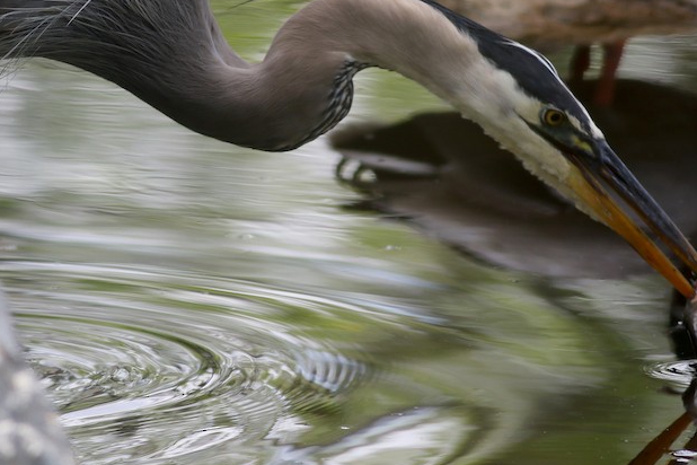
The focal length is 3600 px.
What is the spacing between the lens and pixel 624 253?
9949 millimetres

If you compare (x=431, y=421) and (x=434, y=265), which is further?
(x=434, y=265)

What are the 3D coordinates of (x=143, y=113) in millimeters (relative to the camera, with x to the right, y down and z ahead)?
(-700, -407, 12322)

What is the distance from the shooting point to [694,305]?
841 centimetres

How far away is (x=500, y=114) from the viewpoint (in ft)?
27.4

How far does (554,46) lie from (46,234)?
4.28 m

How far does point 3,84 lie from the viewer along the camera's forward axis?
12638mm

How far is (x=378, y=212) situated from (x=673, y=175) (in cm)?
115

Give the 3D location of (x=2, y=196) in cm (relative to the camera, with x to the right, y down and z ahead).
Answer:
(-99, -10, 1034)

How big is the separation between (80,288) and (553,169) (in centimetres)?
129

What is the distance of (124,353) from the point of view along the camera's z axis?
26.8ft

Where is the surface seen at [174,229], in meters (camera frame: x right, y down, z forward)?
(-0.48, -0.01, 9.88)

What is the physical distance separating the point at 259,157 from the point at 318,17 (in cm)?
267

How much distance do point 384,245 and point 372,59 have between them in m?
1.10

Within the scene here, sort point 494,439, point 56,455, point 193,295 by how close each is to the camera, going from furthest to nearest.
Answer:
1. point 193,295
2. point 494,439
3. point 56,455

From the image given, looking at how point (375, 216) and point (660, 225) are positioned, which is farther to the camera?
point (375, 216)

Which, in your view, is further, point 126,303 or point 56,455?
point 126,303

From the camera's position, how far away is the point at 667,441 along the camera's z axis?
7.60m

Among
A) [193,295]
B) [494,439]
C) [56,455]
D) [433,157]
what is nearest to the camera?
[56,455]

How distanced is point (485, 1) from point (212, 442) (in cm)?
687

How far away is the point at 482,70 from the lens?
831 centimetres

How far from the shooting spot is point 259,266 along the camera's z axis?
9.32m

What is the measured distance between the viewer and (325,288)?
9.05 meters
